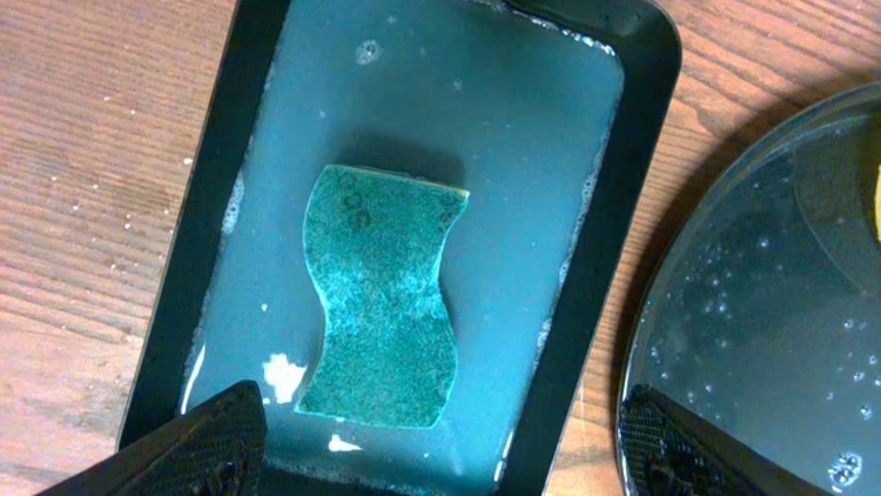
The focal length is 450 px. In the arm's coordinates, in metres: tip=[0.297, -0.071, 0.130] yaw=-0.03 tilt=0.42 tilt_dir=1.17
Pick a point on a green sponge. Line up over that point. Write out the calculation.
Green sponge: at (386, 296)
Spot straight below the gripper: (403, 307)
Error right in the picture: about -0.008 m
Error up in the picture: about 0.005 m
Picture right, in the arm's axes = (cos(yaw), sin(yaw)) = (cos(-0.03), sin(-0.03)) = (1.000, -0.030)
Picture up, in the arm's axes = (-sin(yaw), cos(yaw)) = (0.030, 1.000)
Move = error right * picture right + error up * picture up = -0.008 * (1.000, -0.030) + 0.005 * (0.030, 1.000) = (-0.008, 0.005) m
Target = tip + move = (0.297, -0.071) + (-0.008, 0.005) = (0.289, -0.066) m
Length of the move = sqrt((-0.008)^2 + 0.005^2) = 0.009 m
Lined up before the move (within 0.02 m)? 0.009 < 0.02, so yes
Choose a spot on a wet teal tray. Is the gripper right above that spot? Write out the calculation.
Wet teal tray: at (627, 207)
Spot straight below the gripper: (403, 307)
Error right in the picture: about 0.111 m
Error up in the picture: about 0.046 m
Picture right, in the arm's axes = (cos(yaw), sin(yaw)) = (cos(-0.03), sin(-0.03)) = (1.000, -0.030)
Picture up, in the arm's axes = (-sin(yaw), cos(yaw)) = (0.030, 1.000)
Move = error right * picture right + error up * picture up = 0.111 * (1.000, -0.030) + 0.046 * (0.030, 1.000) = (0.112, 0.043) m
Target = tip + move = (0.297, -0.071) + (0.112, 0.043) = (0.409, -0.028) m
Length of the move = sqrt(0.112^2 + 0.043^2) = 0.120 m
Lined up (within 0.02 m)? 0.120 >= 0.02, so no
